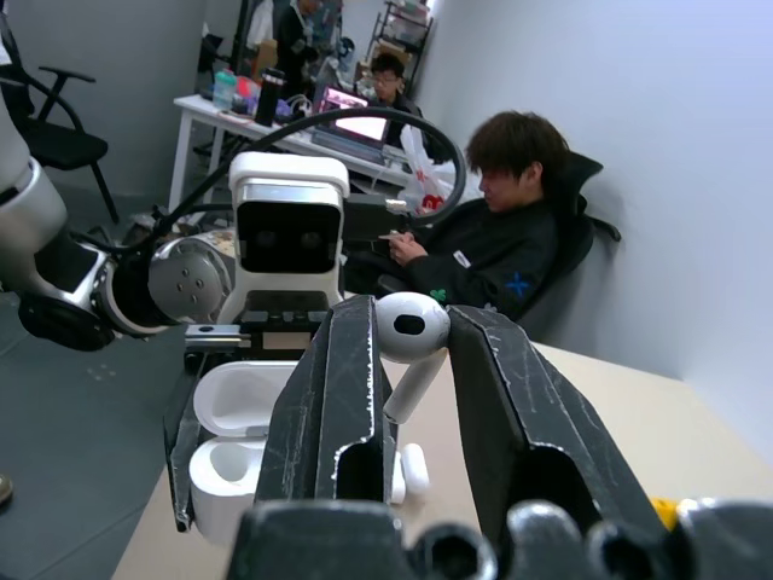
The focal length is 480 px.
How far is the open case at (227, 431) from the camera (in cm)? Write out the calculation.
Actual size ≈ 4.7 cm
Endpoints: (198, 527), (250, 360)
Apparent size = √((250 − 198)² + (527 − 360)²) = 175 px
Depth = focal length × actual size ÷ apparent size = 480 × 4.7 ÷ 175 = 12.9 cm
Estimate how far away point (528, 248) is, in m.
1.07
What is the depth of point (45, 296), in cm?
31.6
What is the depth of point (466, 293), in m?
0.98
